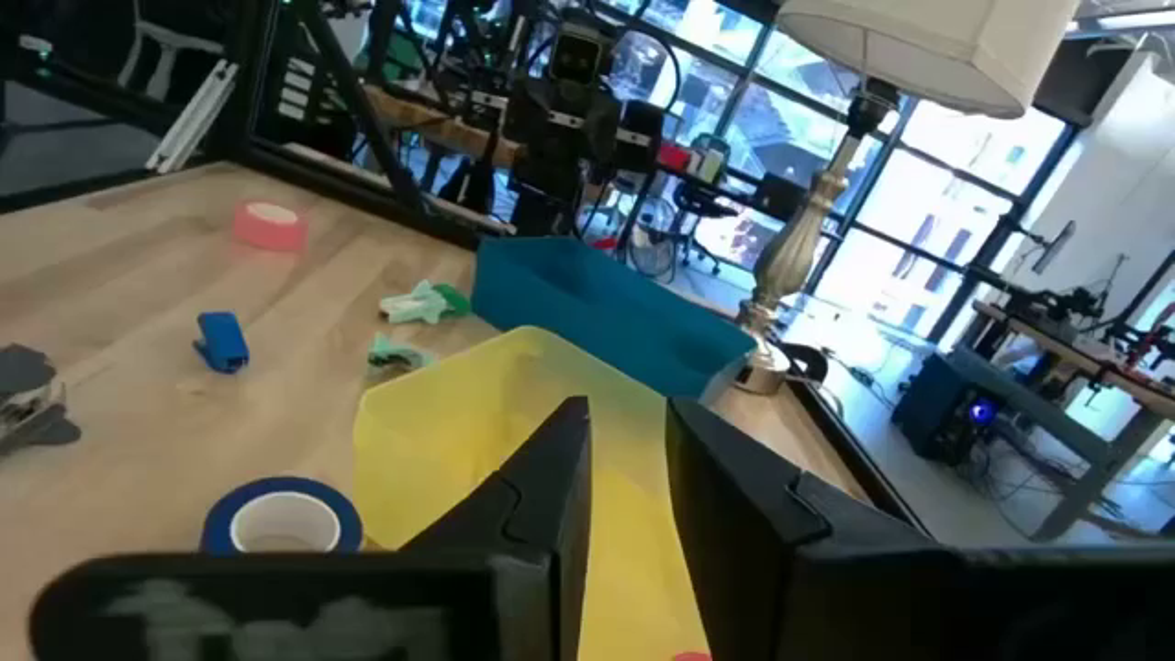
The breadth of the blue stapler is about 29 mm.
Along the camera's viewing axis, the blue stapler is 353 mm out.
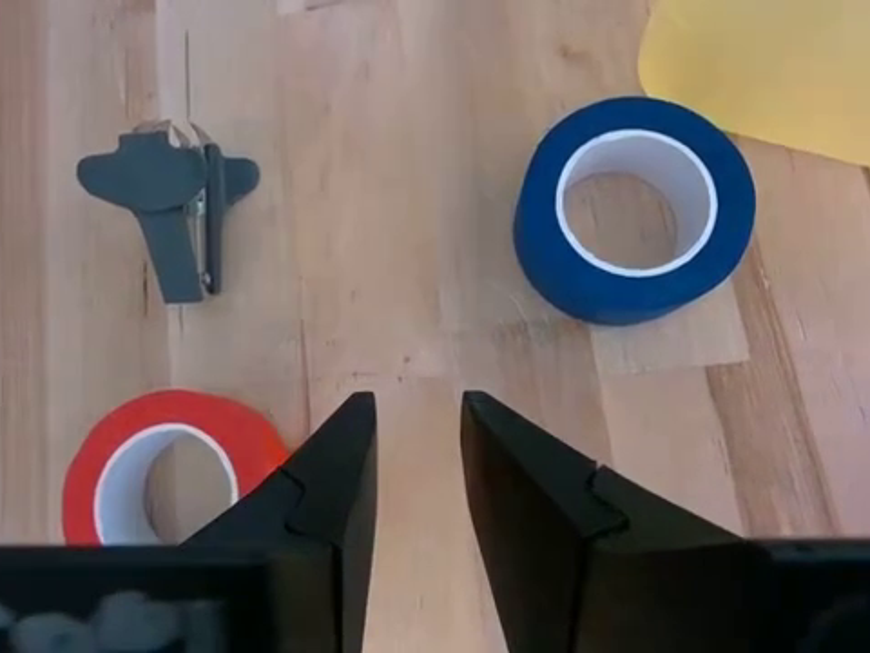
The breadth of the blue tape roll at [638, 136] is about 61 mm.
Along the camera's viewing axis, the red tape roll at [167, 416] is 166 mm out.
